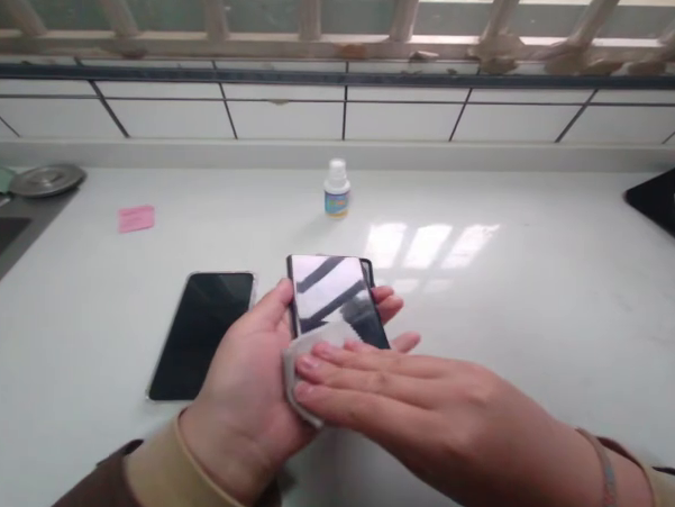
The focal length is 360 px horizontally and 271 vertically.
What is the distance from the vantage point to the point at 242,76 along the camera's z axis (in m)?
0.366

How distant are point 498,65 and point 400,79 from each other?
0.108 metres

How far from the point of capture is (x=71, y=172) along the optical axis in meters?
0.482

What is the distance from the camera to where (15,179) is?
468 mm

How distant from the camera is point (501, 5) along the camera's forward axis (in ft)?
1.000

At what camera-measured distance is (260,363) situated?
0.247 m

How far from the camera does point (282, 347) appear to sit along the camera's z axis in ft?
0.859

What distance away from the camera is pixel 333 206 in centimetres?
42.0

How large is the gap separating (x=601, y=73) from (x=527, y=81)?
8.0cm

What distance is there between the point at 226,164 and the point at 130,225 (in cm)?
15.8

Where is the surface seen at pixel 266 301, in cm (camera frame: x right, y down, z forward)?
(-5.3, 4.6, 28.6)

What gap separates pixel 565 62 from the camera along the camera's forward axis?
35.1 centimetres

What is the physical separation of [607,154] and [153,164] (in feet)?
2.084

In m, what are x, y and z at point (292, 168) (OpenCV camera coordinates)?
(-0.060, -0.150, 0.458)

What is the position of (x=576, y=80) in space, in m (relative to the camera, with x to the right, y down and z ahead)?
(0.278, -0.265, 0.374)

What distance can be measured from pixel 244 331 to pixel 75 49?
43.4 cm

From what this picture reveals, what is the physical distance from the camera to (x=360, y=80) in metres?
0.371
